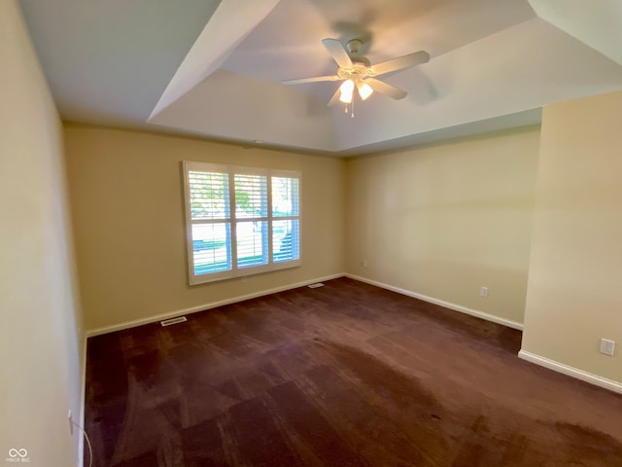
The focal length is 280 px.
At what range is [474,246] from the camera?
11.8 ft

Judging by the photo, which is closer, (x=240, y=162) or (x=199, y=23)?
(x=199, y=23)

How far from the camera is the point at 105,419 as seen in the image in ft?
6.35

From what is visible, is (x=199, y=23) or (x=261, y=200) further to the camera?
(x=261, y=200)

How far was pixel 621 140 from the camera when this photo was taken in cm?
210

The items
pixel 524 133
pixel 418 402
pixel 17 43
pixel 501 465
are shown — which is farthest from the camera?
pixel 524 133

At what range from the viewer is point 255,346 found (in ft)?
9.47

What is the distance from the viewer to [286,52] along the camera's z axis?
256cm

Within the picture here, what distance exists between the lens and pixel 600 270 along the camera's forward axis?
2.25 m

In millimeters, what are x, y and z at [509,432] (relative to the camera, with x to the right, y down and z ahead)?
(1296, 1296, 1831)

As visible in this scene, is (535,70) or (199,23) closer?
(199,23)

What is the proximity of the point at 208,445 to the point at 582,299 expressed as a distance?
307cm

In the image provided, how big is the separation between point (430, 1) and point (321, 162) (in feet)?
10.0

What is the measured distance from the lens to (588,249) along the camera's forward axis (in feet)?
7.52

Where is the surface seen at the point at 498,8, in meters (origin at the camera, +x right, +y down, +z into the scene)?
(1.33, -1.60, 2.00)

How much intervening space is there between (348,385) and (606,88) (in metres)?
3.01

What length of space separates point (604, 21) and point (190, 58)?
2244mm

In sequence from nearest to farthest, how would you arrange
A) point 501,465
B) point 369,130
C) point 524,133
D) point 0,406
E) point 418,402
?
point 0,406
point 501,465
point 418,402
point 524,133
point 369,130

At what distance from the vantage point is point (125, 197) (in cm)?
320

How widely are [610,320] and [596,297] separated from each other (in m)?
0.19

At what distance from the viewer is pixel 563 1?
1452 millimetres

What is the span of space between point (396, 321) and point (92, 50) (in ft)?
11.8

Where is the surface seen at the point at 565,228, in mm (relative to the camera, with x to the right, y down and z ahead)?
(2161, -45, 2389)
